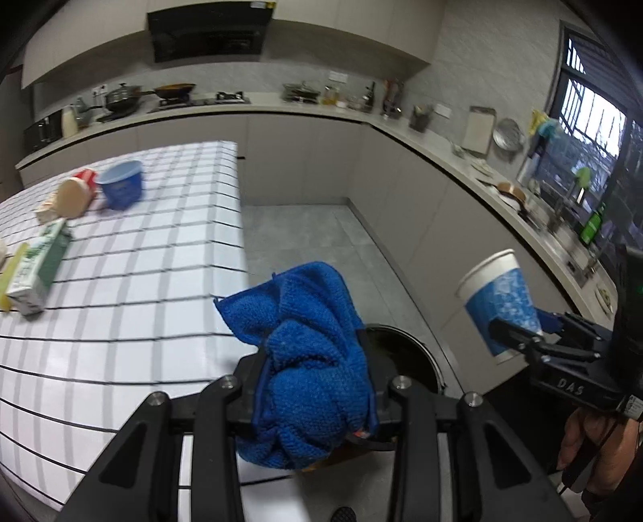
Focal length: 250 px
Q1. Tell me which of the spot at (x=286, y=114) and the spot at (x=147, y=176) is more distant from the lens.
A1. spot at (x=286, y=114)

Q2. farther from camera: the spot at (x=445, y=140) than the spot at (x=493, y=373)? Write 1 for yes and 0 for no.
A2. 1

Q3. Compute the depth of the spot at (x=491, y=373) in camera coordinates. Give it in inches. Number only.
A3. 33.4

